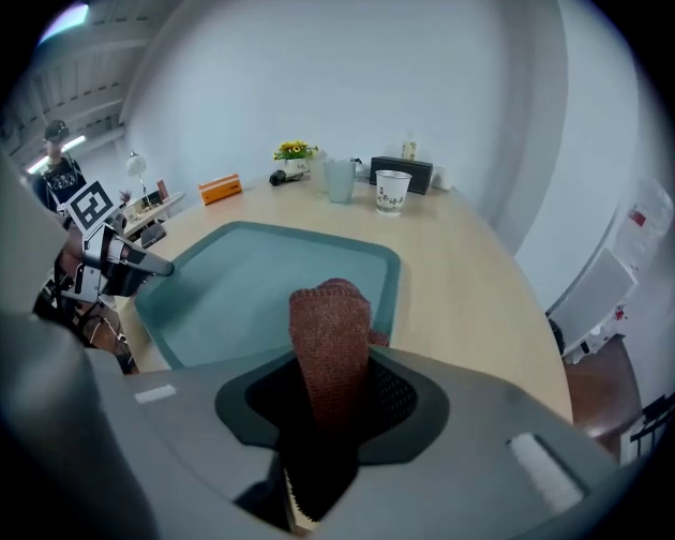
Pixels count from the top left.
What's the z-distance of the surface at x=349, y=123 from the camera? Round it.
64 cm
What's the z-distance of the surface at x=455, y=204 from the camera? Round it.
43 cm
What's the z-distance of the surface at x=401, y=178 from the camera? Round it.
27 cm
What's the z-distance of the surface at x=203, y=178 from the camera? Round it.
116 cm
